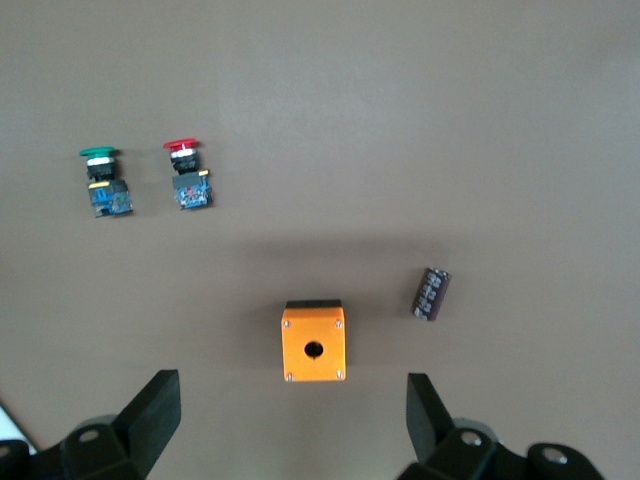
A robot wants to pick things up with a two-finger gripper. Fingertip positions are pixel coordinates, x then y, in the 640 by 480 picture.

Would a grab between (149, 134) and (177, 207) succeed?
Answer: No

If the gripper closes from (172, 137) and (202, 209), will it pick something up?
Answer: Yes

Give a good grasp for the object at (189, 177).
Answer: [[168, 178], [216, 167]]

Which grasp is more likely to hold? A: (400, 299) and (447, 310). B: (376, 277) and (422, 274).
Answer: A

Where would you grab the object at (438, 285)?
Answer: [[407, 282], [452, 297]]

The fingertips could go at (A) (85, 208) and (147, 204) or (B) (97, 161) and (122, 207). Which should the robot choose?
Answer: A

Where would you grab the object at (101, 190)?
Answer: [[93, 145], [122, 217]]

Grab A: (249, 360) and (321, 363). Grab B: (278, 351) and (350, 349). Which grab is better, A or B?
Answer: B

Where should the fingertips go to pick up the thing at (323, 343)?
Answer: [[277, 338], [350, 337]]

